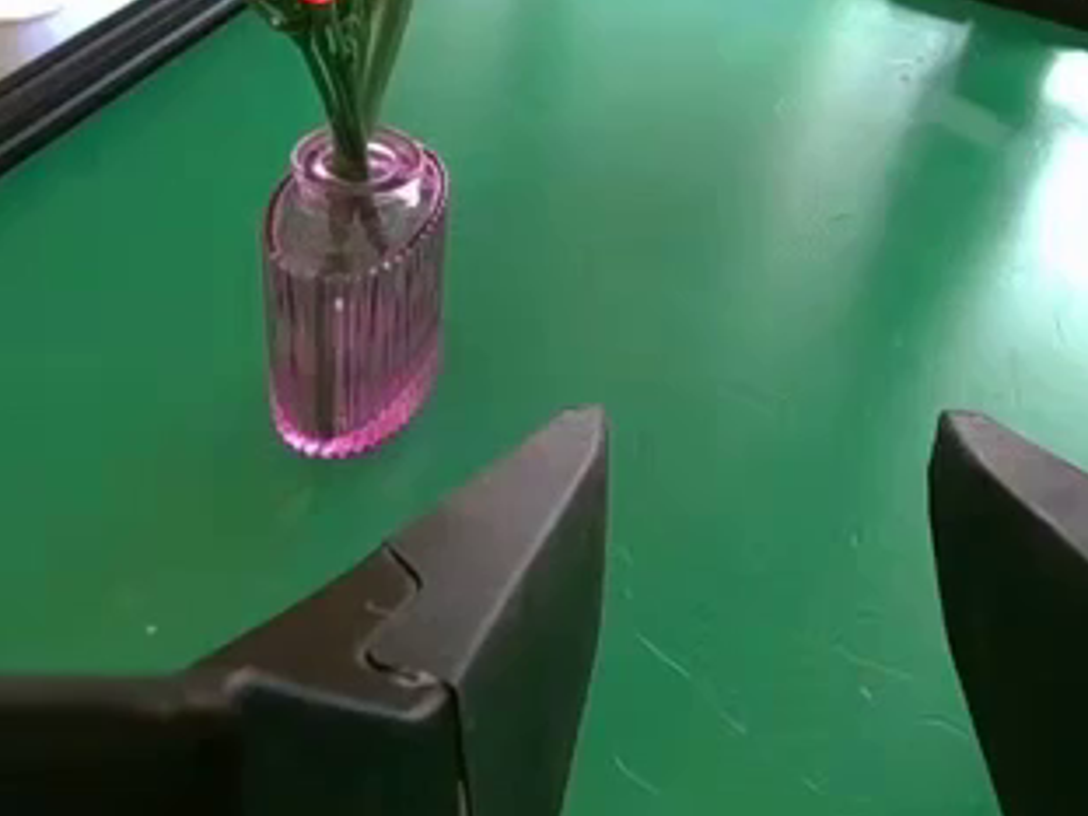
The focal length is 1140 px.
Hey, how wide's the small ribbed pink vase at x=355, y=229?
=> Roughly 4.5cm.
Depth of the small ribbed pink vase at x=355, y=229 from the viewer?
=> 28.5cm.
